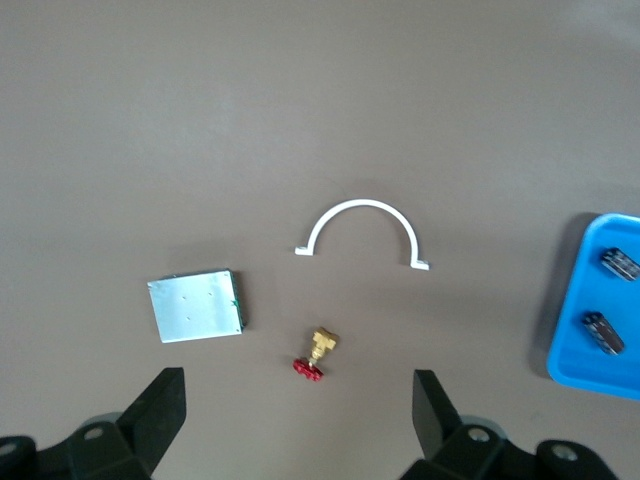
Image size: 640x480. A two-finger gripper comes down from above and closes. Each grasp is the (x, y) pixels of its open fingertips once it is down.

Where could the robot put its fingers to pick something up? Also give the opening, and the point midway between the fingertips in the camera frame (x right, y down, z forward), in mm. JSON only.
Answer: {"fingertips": [[306, 346], [329, 356]], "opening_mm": 40, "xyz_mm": [-8, 170, 618]}

